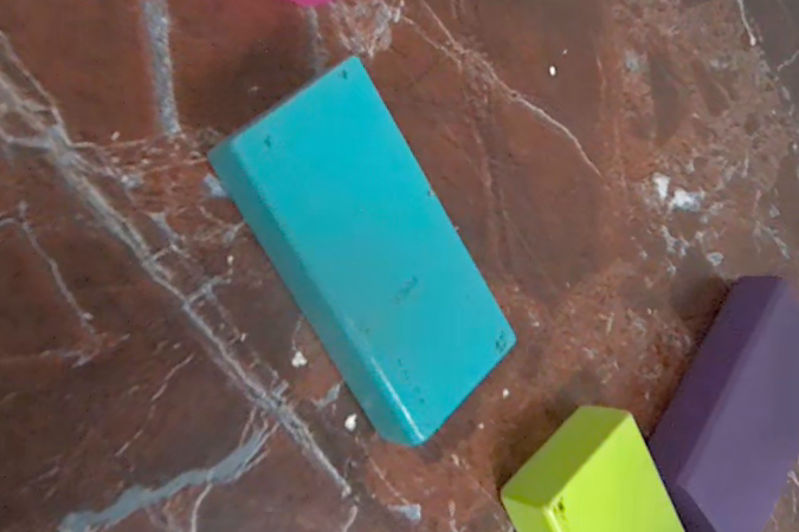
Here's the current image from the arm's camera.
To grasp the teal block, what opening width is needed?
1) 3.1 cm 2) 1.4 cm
1

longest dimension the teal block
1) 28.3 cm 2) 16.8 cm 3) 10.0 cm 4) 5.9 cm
4

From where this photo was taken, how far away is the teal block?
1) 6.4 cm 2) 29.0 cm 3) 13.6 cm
3

